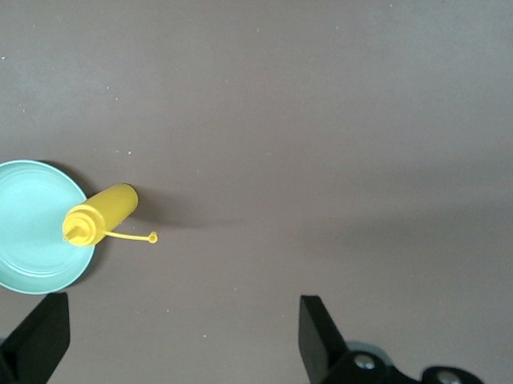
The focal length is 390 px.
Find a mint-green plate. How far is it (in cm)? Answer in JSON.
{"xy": [18, 204], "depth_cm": 57.7}
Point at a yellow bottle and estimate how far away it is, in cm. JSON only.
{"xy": [92, 220], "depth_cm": 42.0}
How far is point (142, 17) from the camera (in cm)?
53.2
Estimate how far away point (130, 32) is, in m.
0.536
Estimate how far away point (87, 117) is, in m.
0.557
